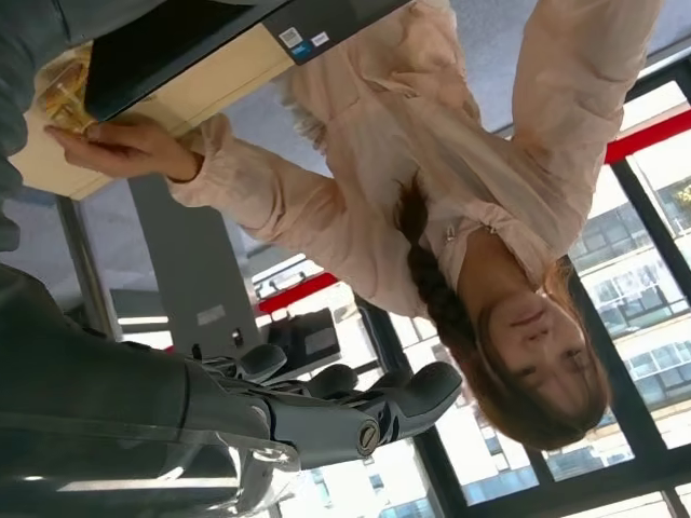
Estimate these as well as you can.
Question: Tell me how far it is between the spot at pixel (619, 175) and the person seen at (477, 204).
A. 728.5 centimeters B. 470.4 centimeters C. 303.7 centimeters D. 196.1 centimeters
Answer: C

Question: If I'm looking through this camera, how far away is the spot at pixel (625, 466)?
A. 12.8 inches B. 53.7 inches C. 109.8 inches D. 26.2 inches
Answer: C

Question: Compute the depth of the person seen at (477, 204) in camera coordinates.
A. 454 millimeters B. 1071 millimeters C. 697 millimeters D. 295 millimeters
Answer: C

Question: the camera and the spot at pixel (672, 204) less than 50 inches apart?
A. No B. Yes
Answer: A

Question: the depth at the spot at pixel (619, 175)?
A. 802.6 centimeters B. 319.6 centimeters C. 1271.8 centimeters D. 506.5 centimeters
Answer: B

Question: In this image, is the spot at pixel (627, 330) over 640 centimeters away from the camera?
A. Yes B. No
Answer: B

